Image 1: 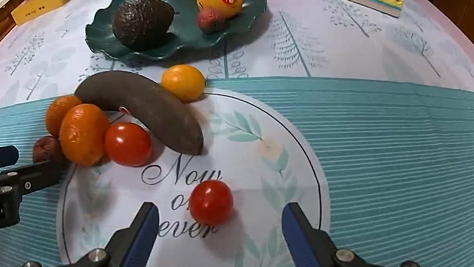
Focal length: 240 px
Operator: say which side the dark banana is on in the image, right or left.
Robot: left
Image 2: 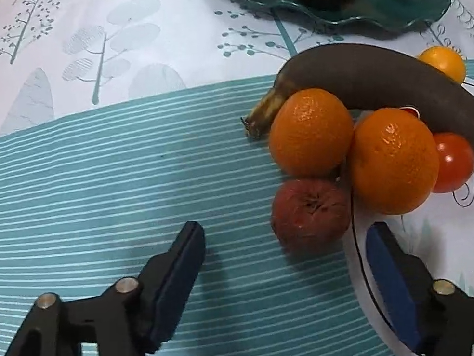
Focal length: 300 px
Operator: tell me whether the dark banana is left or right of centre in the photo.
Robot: right
